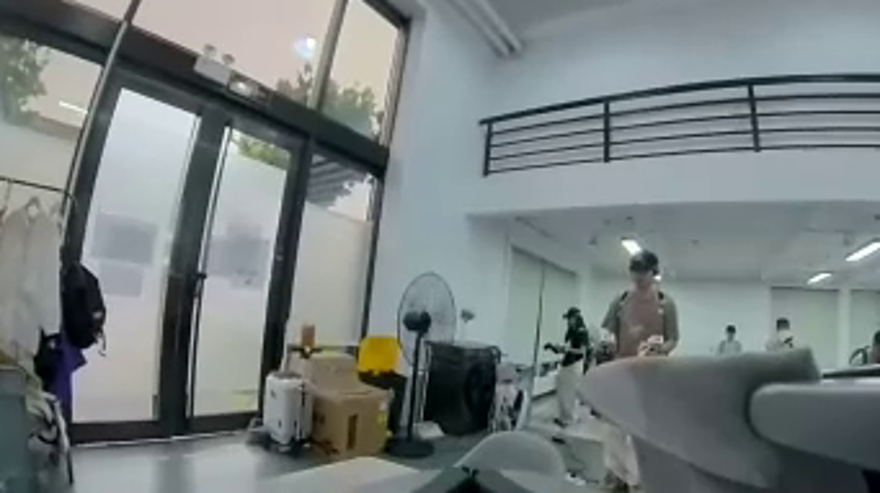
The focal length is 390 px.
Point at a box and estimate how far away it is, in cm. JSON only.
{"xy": [349, 422], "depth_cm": 256.1}
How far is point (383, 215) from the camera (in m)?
3.767
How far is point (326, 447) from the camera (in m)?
2.537
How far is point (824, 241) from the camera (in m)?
3.421
